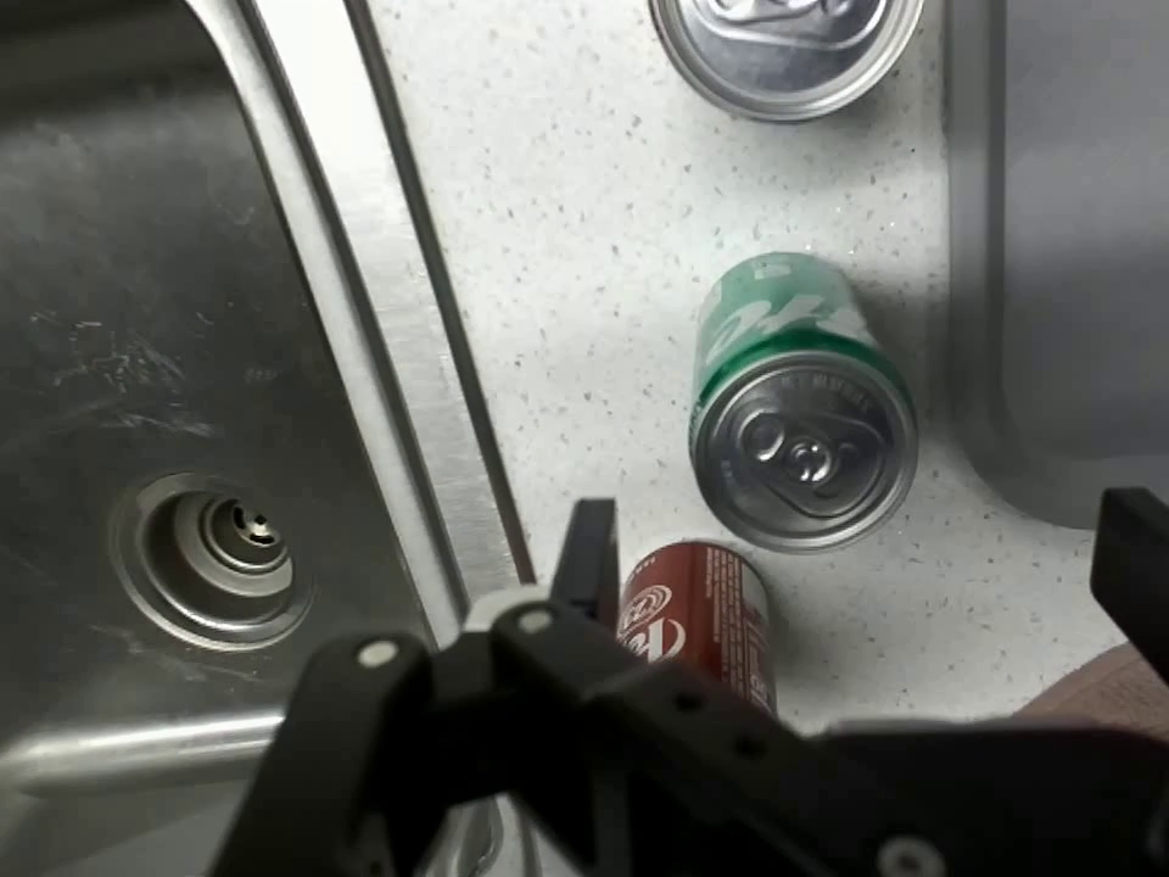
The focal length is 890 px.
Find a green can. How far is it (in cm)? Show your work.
Pixel: (804, 442)
Opposite edges: (694, 402), (911, 402)
Size in pixels = 911 − 694 = 217 px
Actual size ≈ 5.1 cm
Distance from the camera = focal length × actual size / size in pixels = 890 × 5.1 / 217 = 20.9 cm
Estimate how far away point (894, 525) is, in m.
0.336
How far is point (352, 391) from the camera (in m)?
0.328
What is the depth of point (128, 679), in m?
0.545
